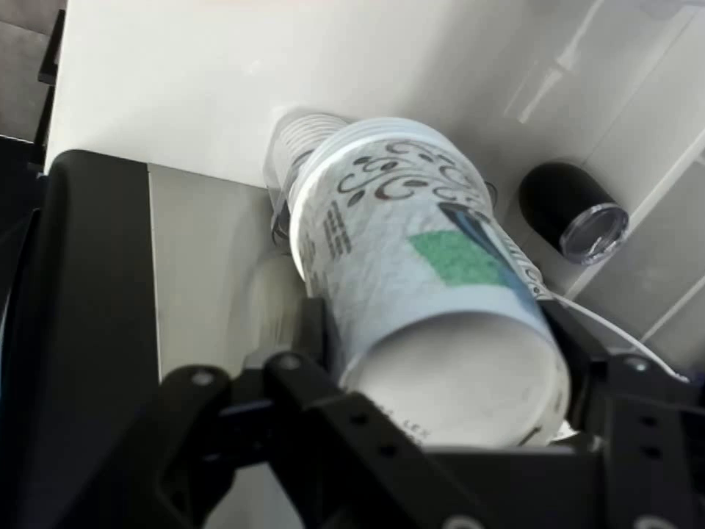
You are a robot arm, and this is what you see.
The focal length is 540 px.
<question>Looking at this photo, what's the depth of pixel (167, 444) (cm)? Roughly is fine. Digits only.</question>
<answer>9</answer>
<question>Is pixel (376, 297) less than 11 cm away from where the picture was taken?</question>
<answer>No</answer>
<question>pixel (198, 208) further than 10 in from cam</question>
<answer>Yes</answer>
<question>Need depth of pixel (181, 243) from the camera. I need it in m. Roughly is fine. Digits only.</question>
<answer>0.44</answer>
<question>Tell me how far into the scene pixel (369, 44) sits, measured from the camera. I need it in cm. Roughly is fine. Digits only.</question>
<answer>51</answer>
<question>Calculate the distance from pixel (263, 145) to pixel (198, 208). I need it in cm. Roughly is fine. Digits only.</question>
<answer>10</answer>
